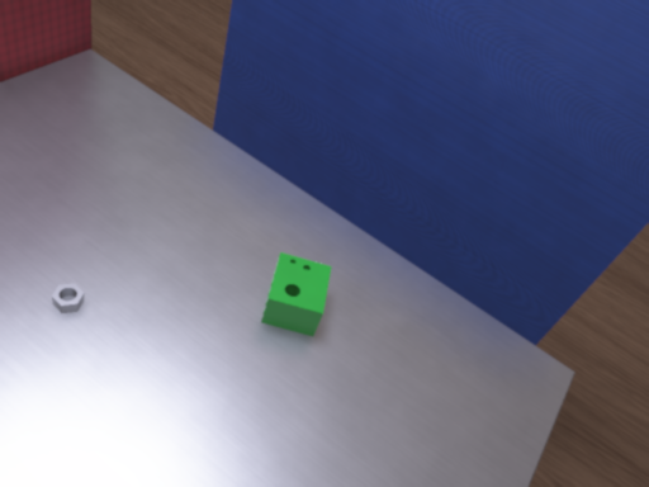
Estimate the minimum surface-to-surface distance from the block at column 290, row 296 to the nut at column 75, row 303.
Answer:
0.181 meters.
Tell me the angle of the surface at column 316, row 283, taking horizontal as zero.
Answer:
0 deg.
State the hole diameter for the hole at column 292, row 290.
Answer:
0.017 meters.
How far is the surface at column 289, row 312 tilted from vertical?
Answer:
0 deg.
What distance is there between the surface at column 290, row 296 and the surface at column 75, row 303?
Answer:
0.217 meters.
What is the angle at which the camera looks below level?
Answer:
45 deg.
